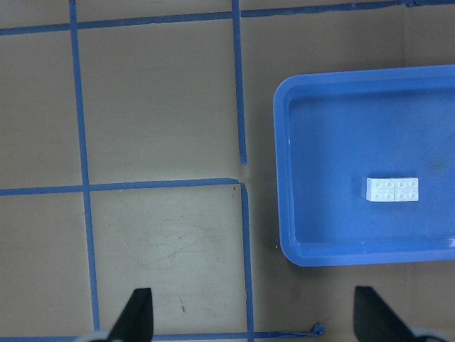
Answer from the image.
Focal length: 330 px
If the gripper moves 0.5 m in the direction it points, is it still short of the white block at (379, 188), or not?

no

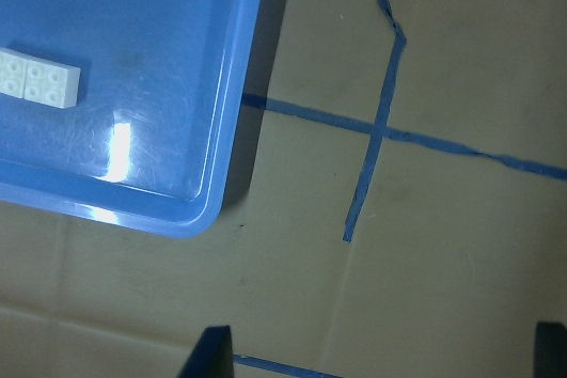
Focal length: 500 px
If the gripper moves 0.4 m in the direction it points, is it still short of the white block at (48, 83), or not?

no

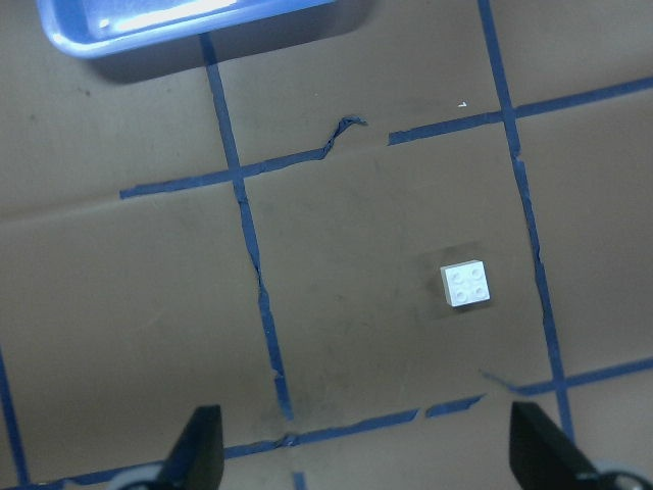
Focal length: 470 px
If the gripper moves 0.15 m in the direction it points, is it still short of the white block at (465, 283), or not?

yes

